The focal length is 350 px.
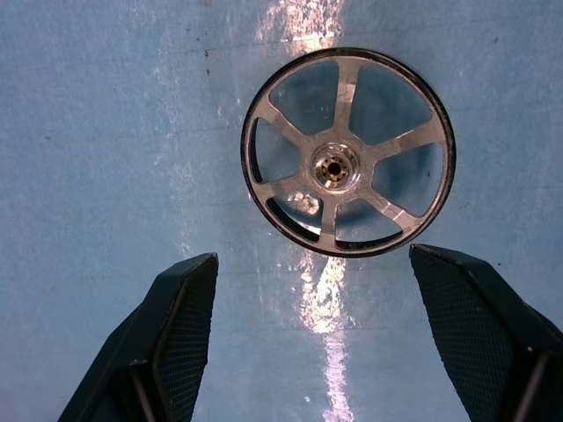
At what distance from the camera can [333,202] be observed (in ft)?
0.46

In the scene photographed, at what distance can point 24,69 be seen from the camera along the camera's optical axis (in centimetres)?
15.1

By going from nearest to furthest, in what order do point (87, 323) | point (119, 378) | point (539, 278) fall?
point (119, 378) → point (539, 278) → point (87, 323)

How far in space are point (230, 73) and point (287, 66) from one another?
0.079 ft

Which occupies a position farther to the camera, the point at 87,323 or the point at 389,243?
the point at 87,323

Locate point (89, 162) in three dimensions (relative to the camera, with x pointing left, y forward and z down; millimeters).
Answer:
(93, 165, -25)

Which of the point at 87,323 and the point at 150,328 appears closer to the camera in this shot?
the point at 150,328

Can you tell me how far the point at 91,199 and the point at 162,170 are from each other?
0.04 metres

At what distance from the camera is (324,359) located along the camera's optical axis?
0.647 ft

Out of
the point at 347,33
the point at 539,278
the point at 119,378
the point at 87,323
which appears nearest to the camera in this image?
the point at 119,378

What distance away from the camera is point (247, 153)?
14.5 centimetres

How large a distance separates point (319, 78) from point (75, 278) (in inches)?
6.76

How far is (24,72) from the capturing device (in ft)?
0.50

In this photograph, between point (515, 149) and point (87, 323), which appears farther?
point (87, 323)

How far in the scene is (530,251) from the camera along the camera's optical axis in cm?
15.7

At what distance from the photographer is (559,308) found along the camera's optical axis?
0.17 meters

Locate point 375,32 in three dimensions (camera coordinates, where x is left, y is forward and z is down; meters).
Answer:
(-0.035, 0.128, -0.068)

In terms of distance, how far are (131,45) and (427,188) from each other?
0.14 m

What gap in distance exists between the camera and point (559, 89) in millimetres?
129

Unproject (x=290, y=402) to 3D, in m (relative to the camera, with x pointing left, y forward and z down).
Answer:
(-0.005, 0.215, 0.118)

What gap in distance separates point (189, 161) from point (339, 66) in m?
0.08

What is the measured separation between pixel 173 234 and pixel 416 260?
11.9 centimetres

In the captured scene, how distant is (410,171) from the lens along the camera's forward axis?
0.489ft
